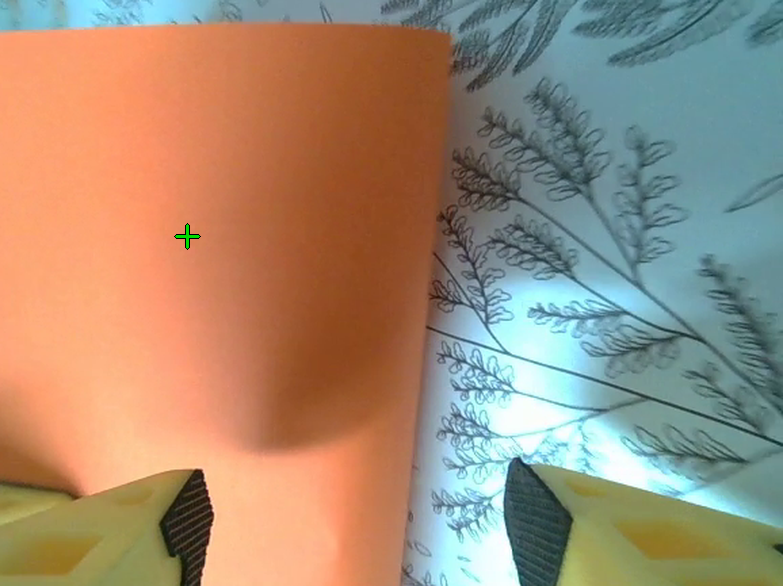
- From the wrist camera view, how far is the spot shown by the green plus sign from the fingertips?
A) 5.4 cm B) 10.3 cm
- A) 5.4 cm
